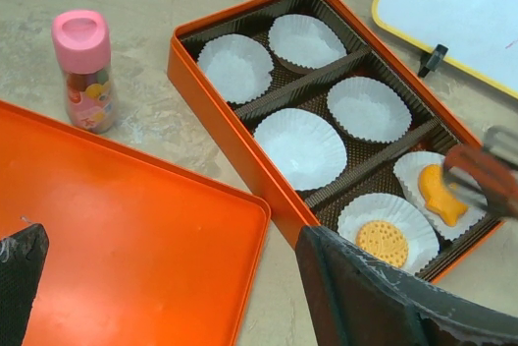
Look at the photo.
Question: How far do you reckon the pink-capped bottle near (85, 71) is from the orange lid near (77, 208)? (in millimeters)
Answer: Somewhere around 122 millimeters.

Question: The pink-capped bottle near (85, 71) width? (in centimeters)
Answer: Approximately 3.6 centimeters.

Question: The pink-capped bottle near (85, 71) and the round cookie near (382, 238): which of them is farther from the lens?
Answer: The round cookie sits farther back.

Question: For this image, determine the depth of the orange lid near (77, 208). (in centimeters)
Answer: Close to 37.2 centimeters.

